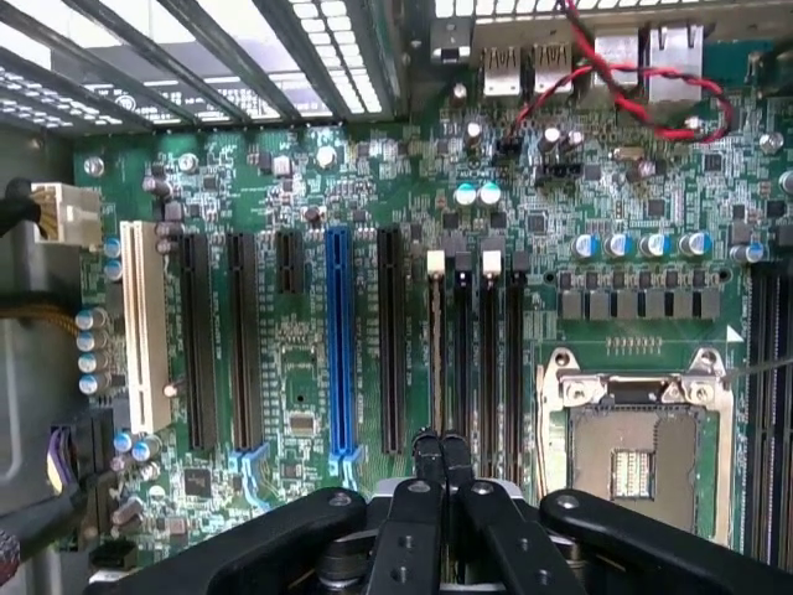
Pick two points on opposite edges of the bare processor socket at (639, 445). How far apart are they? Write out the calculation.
True size ≈ 7.6 cm
Edges: (538, 444), (733, 447)
Size in pixels = √((733 − 538)² + (447 − 444)²) = 195 px
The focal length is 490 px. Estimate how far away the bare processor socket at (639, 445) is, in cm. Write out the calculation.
Distance from the camera = focal length × true size / size in pixels = 490 × 7.6 / 195 = 19.1 cm
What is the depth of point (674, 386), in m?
0.191
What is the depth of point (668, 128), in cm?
18.5
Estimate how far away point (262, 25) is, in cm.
11.9
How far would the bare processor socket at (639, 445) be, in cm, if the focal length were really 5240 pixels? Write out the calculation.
Distance from the camera = focal length × true size / size in pixels = 5240 × 7.6 / 195 = 204.2 cm
